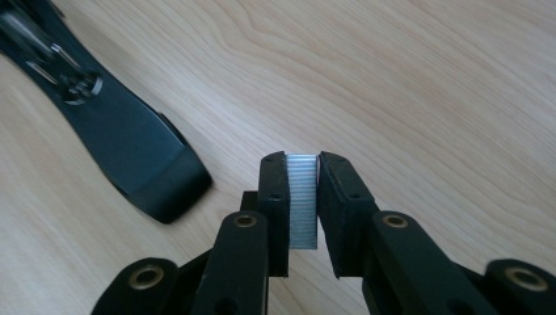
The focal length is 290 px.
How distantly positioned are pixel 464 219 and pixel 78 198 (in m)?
0.240

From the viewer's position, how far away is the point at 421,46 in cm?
21.3

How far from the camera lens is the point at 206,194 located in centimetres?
17.9

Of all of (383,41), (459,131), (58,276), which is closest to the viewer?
(58,276)

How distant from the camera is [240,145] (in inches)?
7.47

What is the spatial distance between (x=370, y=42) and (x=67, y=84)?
0.699 ft

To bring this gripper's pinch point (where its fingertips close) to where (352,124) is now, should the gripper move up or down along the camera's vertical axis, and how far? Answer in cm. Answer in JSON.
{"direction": "up", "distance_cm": 2.9}

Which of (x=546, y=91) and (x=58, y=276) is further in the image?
(x=546, y=91)

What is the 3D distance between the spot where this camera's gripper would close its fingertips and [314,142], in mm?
80

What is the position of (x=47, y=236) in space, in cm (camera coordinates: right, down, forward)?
(-14.0, 4.9, 17.3)

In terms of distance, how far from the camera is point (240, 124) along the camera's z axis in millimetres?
195

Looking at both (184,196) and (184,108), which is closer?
(184,196)

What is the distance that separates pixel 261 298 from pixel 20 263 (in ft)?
0.642

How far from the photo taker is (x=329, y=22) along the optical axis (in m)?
0.222

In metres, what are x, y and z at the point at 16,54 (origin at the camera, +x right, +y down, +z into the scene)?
(-0.180, -0.071, 0.196)

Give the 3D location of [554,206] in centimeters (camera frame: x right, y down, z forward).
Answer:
(16.9, 3.0, 17.3)

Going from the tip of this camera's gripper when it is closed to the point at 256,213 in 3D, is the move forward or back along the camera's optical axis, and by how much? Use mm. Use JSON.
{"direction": "back", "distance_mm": 38}

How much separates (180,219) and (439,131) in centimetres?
17.8

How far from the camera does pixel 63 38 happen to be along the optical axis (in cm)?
19.8

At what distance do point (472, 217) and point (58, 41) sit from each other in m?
0.295

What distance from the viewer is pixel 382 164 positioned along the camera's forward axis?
0.601 feet

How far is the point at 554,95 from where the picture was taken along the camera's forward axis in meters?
0.198

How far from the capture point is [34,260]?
6.62 inches

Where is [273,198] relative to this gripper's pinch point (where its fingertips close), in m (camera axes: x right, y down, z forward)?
(-0.010, 0.005, -0.036)

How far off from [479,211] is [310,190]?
0.431 feet

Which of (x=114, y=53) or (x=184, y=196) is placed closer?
(x=184, y=196)

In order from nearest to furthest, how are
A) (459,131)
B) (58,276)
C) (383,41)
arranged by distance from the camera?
(58,276)
(459,131)
(383,41)
